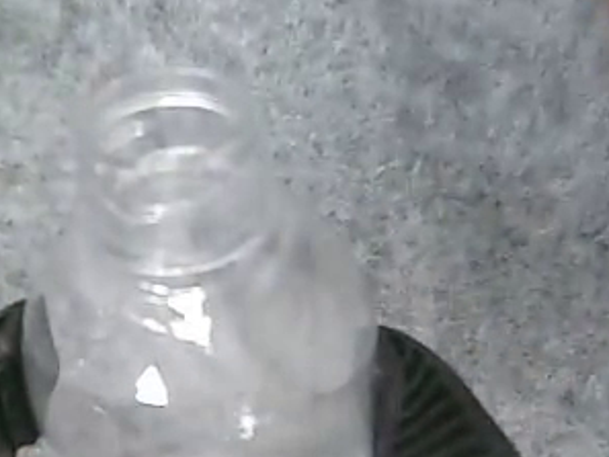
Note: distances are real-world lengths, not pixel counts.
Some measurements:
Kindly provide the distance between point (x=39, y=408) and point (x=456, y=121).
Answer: Just about 9.3 cm.
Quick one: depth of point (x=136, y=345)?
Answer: That's 12.7 cm.
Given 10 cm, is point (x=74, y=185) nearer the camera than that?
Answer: no
